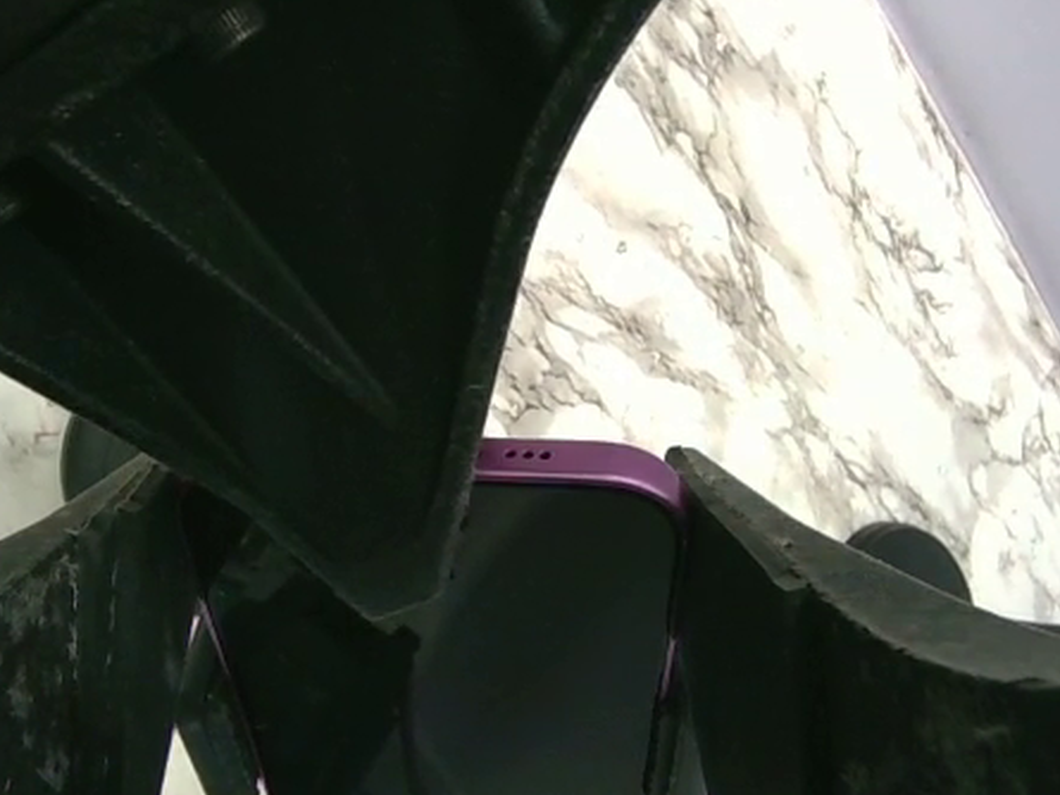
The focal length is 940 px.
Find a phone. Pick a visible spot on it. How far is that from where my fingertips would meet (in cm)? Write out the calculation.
Where the fingertips would meet: pixel (430, 469), depth ≈ 14.9 cm
Phone: pixel (477, 758), depth ≈ 14.8 cm
Forward = object depth - fingertip depth = 14.8 - 14.9 = -0.1 cm
Right of the fingertips ≈ 0.7 cm
Down from the fingertips ≈ 4.6 cm
Total distance = √(forward² + right² + down²) = √((-0.1)² + 0.7² + 4.6²) = 4.7 cm
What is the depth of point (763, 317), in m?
0.51
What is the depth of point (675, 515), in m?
0.12
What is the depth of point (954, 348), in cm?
59.0
